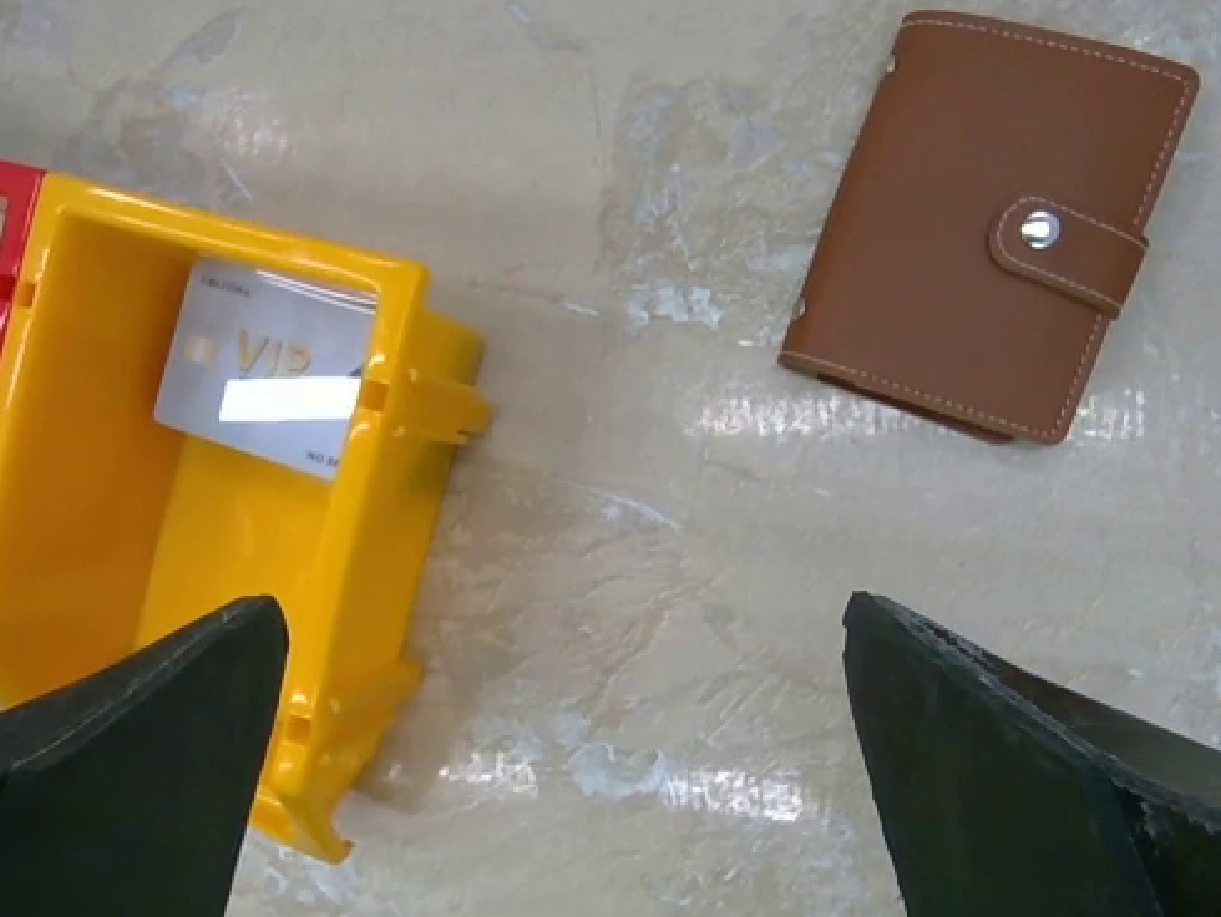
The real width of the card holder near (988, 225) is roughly 8.1cm.
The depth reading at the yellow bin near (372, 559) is 26.9cm.
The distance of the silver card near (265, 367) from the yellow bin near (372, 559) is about 7.9cm.
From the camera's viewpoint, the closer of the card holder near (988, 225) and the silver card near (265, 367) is the card holder.
